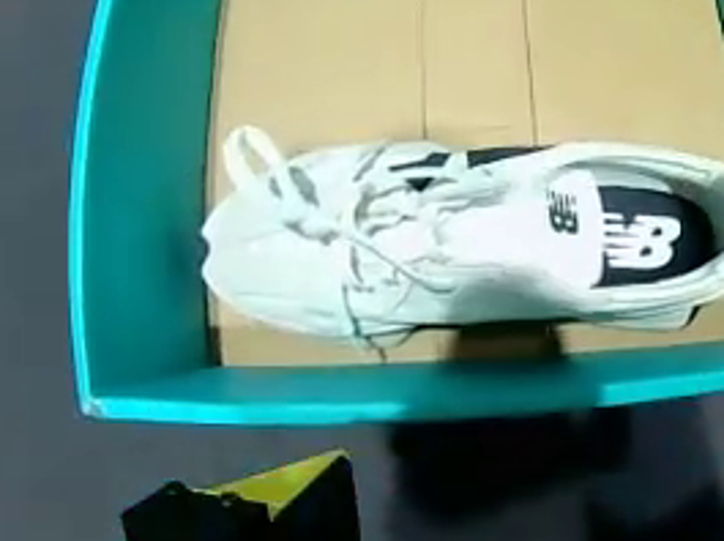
Tell me the distance between the camera and the spot at pixel (102, 250).
A. 4.9 in
B. 2.5 in
C. 19.2 in
D. 9.7 in
=> D
Less than 20 in from the camera: is that where the white shoe near (471, 236) is?
A. Yes
B. No
=> A
Is the camera closer to the spot at pixel (632, 247) than to the spot at pixel (228, 77)?
A. No
B. Yes
=> B
Need depth of the spot at pixel (135, 252) from the camera.
A. 10.9 in
B. 5.9 in
C. 3.2 in
D. 20.1 in
=> A
Of the two, the spot at pixel (192, 127) and the spot at pixel (293, 222), which is closest to the camera?
A. the spot at pixel (192, 127)
B. the spot at pixel (293, 222)
=> B
